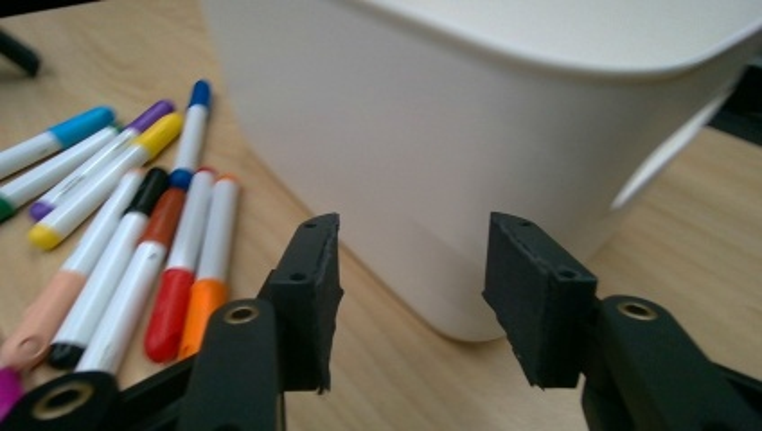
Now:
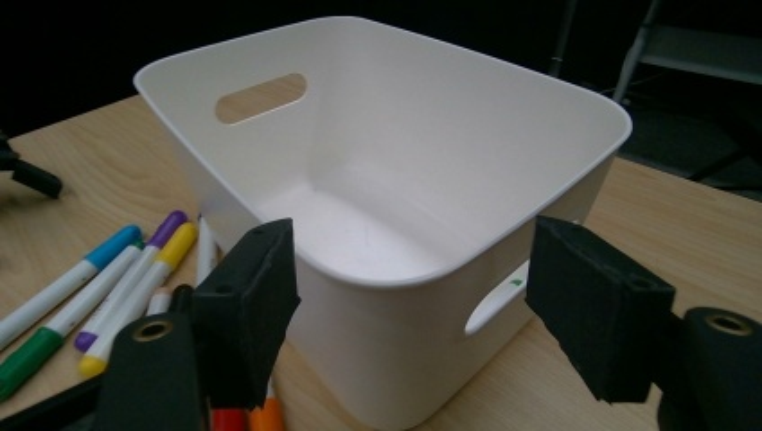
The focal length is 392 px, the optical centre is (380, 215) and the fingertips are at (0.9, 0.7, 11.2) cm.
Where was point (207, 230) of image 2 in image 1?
[195, 119]
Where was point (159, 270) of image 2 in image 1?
[135, 152]
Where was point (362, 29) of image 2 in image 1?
out of view
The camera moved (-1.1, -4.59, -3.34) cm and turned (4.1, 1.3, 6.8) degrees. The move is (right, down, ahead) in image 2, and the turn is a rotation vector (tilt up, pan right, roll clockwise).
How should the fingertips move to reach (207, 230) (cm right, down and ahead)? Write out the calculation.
Same point in image 1: (195, 119)
Lens distortion: small
With the camera's turn undone = (195, 119) rotated by (-4.1, -1.3, -6.8) degrees = (178, 170)
Disparity in y = 170 - 230 = -60 px
Pixels from centre = 170 - 215 = -45 px
Depth = (focal length × move down - pixels from centre × move ahead) / disparity = (392 × (-4.59) - (-45) × (-3.34)) / (-60) = (-1799.28 - 150.3) / (-60) = -1949.58 / (-60) = 32.5 cm
Right of the camera = (x - centre x) × depth / focal length = (207 - 380) × 32.5 / 392 = -14.3 cm
Down from the camera = (y - centre y) × depth / focal length = (230 - 215) × 32.5 / 392 = 1.2 cm
Offset = (right, down, depth) - fingertips = (-14.3, 1.2, 32.5) - (0.9, 0.7, 11.2) = (-15.2, 0.5, 21.3) cm
Between the fingers? no
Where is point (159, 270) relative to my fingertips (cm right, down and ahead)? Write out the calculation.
Same point in image 1: (135, 152)
Lens distortion: small
With the camera's turn undone = (135, 152) rotated by (-4.1, -1.3, -6.8) degrees = (120, 210)
Disparity in y = 210 - 270 = -60 px
Pixels from centre = 210 - 215 = -5 px
Depth = (focal length × move down - pixels from centre × move ahead) / disparity = (392 × (-4.59) - (-5) × (-3.34)) / (-60) = (-1799.28 - 16.7) / (-60) = -1815.98 / (-60) = 30.3 cm
Right of the camera = (x - centre x) × depth / focal length = (159 - 380) × 30.3 / 392 = -17.1 cm
Down from the camera = (y - centre y) × depth / focal length = (270 - 215) × 30.3 / 392 = 4.3 cm
Offset = (right, down, depth) - fingertips = (-17.1, 4.3, 30.3) - (0.9, 0.7, 11.2) = (-18.0, 3.6, 19.1) cm
Between the fingers? no
